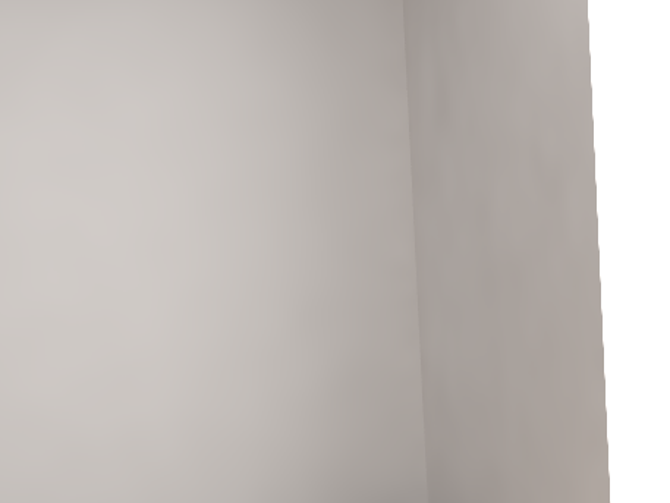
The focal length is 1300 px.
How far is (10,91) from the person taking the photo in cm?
489

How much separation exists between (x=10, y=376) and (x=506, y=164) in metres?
2.02

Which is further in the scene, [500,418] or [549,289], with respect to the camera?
[500,418]

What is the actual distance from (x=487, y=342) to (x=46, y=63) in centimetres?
197

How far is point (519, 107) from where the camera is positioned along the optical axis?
409 cm

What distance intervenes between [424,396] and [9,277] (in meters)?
1.69

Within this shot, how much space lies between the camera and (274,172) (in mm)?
5110

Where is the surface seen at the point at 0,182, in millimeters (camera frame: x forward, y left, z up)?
(4866, 1265, 262)

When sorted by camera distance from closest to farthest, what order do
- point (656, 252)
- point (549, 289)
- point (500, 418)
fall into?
point (656, 252) → point (549, 289) → point (500, 418)

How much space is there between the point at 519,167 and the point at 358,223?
46.5 inches

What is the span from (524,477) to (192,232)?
5.39 ft

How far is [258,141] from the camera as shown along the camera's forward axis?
16.7 ft

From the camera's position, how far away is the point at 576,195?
370 cm

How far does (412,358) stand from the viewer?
521cm

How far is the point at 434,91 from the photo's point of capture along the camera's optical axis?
193 inches

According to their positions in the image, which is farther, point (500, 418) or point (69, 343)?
point (69, 343)

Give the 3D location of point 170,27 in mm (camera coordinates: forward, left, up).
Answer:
(5039, 635, 863)

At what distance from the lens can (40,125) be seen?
193 inches

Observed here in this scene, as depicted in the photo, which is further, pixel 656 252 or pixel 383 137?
pixel 383 137

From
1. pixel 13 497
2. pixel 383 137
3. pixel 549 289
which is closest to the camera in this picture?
pixel 549 289

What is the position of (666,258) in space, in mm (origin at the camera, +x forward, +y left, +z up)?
(3616, -894, -23)

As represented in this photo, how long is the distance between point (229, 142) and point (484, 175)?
1.13 meters

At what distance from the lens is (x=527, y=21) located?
4.01 meters
